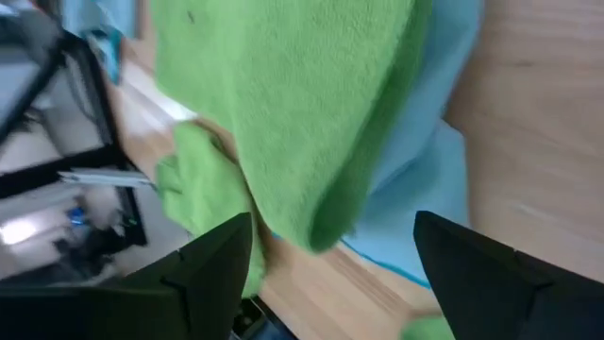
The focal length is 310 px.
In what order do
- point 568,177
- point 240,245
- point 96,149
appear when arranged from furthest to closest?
point 96,149 > point 568,177 > point 240,245

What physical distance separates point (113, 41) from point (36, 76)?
164mm

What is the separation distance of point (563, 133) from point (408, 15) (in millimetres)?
77

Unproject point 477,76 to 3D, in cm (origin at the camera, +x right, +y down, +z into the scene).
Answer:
(7.4, -4.0, 12.8)

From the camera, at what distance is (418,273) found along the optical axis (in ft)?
0.538

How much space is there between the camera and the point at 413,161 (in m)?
0.138

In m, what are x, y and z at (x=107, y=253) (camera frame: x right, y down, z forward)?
(-0.444, 0.186, 0.690)

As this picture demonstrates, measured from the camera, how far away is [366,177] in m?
0.121

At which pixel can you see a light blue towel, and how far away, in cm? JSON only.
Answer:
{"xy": [425, 179], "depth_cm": 13.8}

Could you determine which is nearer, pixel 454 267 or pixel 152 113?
pixel 454 267

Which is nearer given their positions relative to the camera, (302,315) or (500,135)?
(500,135)

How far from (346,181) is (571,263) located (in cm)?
10.4

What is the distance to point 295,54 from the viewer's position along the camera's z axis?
128mm

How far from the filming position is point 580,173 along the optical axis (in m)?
0.116

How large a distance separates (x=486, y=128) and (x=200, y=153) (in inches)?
10.14

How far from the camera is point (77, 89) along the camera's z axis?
22.93 inches

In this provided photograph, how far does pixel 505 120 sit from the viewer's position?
0.127 meters

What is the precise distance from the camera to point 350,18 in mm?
108
